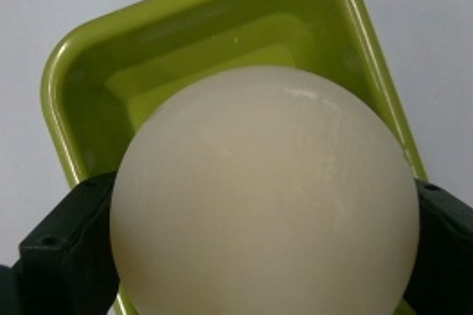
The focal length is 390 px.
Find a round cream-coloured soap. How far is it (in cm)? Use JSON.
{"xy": [265, 224], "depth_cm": 6.9}
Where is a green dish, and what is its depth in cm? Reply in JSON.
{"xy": [276, 11], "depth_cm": 12.1}
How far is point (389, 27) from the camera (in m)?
0.141
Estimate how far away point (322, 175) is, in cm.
6.9
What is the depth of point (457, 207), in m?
0.078
